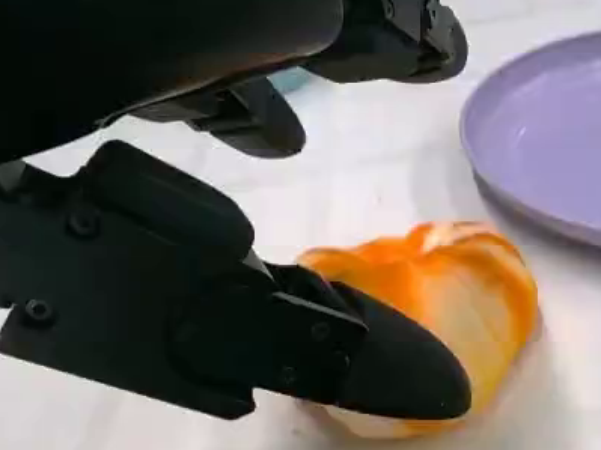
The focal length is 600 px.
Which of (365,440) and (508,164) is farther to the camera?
(508,164)

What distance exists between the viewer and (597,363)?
21.6cm

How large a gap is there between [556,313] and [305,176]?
0.556 ft

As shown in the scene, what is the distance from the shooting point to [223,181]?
37.3cm

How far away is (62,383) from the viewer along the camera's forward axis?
0.282 metres

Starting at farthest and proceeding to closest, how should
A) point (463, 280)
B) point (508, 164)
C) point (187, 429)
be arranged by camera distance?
point (508, 164) > point (187, 429) > point (463, 280)

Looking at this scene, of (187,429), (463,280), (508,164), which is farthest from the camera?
(508,164)

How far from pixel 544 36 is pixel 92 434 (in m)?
0.380

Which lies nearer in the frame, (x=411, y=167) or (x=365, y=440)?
(x=365, y=440)

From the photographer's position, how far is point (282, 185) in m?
0.354

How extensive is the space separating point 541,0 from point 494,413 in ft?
1.229

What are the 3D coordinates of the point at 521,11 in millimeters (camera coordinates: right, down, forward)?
(177, -172, 454)

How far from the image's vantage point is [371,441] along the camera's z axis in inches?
8.60

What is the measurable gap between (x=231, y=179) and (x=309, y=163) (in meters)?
0.050

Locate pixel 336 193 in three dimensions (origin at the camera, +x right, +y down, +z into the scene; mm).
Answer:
(21, -18, 336)

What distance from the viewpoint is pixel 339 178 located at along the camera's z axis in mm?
345

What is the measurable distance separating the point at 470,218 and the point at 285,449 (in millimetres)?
141

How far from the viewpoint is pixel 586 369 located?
0.215 metres

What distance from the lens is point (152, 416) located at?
0.255 meters

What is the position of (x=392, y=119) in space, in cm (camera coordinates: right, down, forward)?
(6.0, -6.9, 38.0)

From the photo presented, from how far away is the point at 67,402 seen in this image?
27.3 centimetres

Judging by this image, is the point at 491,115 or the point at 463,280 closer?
the point at 463,280

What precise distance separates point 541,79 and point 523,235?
0.129 metres
